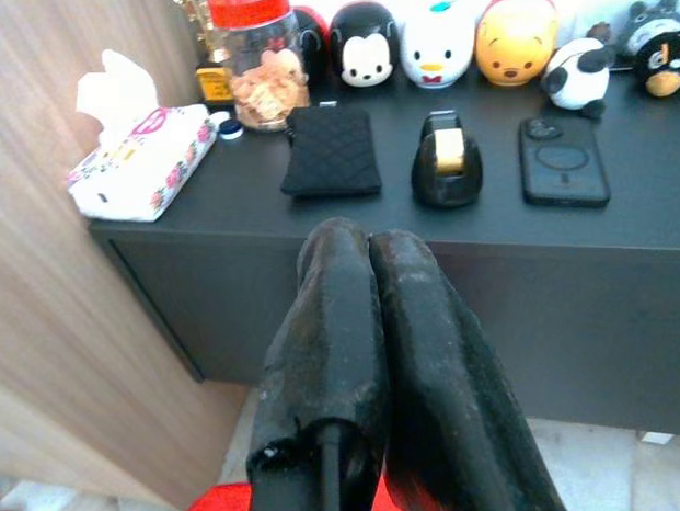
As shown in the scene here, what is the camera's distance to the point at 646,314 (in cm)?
40.7

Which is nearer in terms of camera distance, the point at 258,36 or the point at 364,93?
the point at 258,36

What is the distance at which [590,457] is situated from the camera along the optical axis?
2.493 feet

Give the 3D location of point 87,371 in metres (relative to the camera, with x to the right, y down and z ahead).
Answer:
(-0.286, 0.130, 0.493)

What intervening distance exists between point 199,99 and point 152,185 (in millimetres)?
289

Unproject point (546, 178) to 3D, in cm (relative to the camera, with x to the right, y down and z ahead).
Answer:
(20.7, -7.8, 43.6)

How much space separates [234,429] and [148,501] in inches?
8.97

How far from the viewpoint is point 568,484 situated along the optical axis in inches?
29.03

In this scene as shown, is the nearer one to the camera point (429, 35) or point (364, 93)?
point (429, 35)

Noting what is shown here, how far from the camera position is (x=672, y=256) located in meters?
0.363

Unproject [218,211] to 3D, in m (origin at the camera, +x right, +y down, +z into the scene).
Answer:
(-0.134, -0.049, 0.477)

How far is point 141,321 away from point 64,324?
0.116 metres

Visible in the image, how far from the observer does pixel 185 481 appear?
2.234 feet

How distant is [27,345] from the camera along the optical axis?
42.6 centimetres

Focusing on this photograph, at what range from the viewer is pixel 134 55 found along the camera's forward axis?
0.551 m

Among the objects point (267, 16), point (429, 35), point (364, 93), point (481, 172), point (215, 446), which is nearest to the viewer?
point (481, 172)

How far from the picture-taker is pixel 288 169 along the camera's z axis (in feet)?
1.581

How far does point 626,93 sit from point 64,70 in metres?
0.656

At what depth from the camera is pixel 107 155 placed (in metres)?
0.475

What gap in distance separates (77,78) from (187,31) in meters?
0.241

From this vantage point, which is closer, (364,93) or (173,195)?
(173,195)

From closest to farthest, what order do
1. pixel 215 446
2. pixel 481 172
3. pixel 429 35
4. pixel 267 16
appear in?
1. pixel 481 172
2. pixel 267 16
3. pixel 429 35
4. pixel 215 446

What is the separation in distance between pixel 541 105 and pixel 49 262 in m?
0.591
